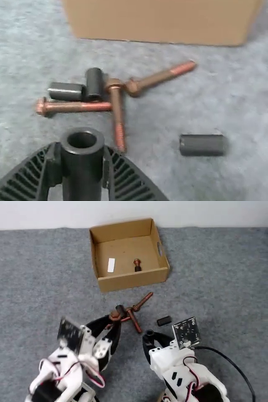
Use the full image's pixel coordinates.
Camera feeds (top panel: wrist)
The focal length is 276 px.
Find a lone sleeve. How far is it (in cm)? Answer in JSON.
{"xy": [201, 144], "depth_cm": 22.7}
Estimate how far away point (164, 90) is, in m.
0.277
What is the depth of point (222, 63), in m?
0.283
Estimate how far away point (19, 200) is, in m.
0.090
